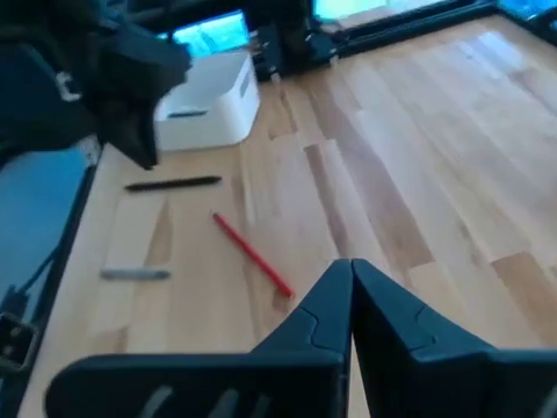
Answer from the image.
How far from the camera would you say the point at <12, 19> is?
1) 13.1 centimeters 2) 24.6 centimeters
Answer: 2
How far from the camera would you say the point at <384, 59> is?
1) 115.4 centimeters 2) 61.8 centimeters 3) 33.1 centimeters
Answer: 2
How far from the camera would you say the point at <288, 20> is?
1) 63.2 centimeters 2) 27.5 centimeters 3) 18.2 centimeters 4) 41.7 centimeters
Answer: 1
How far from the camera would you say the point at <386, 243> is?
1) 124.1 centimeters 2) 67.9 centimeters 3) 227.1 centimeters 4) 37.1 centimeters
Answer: 4
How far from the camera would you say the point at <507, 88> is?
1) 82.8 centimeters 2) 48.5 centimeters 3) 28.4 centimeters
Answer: 2
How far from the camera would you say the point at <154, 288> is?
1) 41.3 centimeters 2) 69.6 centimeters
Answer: 1
